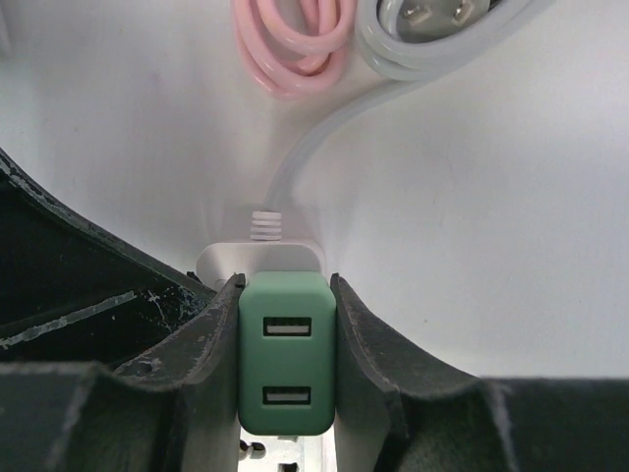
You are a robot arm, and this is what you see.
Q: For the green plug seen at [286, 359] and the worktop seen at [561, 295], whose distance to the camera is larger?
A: the worktop
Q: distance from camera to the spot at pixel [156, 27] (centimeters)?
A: 18.1 cm
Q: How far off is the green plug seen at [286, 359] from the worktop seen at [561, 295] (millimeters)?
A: 132 mm
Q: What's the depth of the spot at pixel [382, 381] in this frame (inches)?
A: 2.7 in
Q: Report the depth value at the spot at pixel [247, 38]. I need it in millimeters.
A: 160 mm
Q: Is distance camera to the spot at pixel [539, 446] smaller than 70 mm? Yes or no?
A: yes
